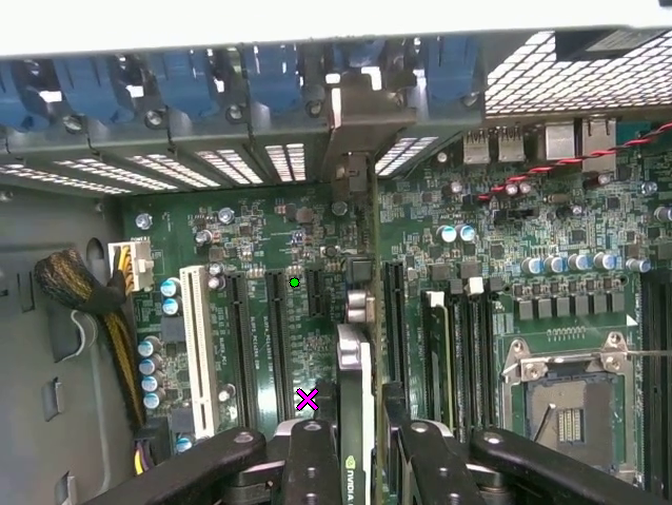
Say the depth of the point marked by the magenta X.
About 22.2 centimetres.
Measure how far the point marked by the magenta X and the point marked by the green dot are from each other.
About 6.4 centimetres.
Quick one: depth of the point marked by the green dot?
About 21.8 centimetres.
